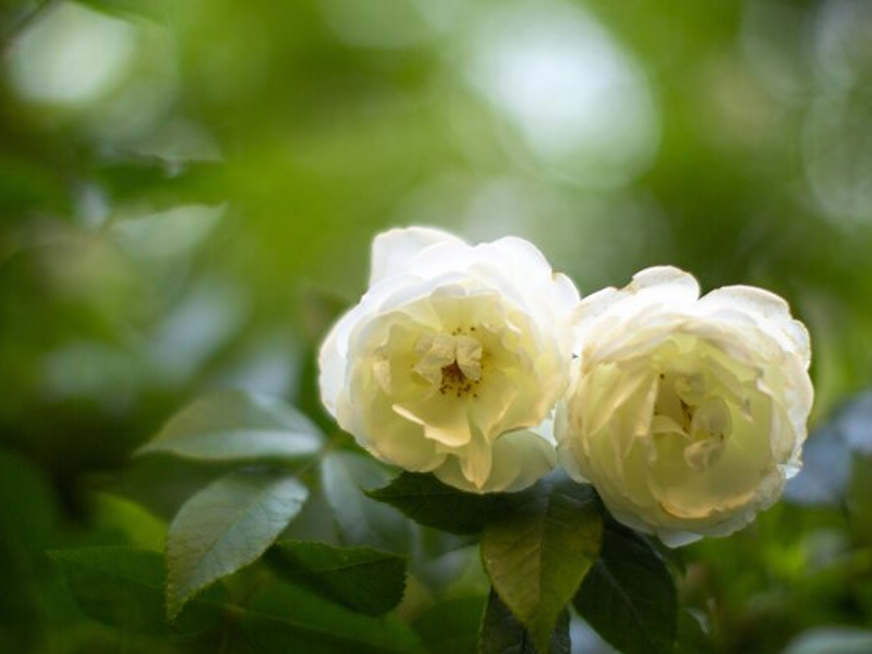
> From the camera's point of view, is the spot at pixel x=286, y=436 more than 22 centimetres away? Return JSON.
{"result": true}
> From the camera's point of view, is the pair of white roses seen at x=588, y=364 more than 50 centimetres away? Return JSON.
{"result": false}
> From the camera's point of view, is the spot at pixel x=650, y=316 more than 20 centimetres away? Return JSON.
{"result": true}
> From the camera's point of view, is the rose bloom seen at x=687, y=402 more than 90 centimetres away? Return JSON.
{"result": false}
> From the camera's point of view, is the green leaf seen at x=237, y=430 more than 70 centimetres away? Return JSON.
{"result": false}
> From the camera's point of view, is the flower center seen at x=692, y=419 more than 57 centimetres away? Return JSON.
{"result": false}
